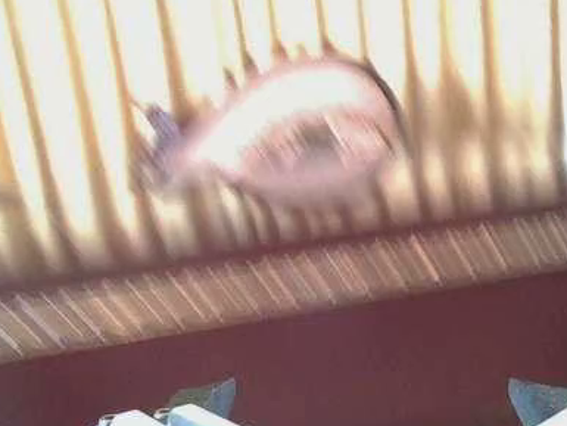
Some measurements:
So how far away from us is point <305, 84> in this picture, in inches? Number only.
70.6

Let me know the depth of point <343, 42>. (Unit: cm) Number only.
217.4

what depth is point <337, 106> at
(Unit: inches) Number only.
69.9

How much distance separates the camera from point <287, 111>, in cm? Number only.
179.1

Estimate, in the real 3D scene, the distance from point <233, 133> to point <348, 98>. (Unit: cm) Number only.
37.0

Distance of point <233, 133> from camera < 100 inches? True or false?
true

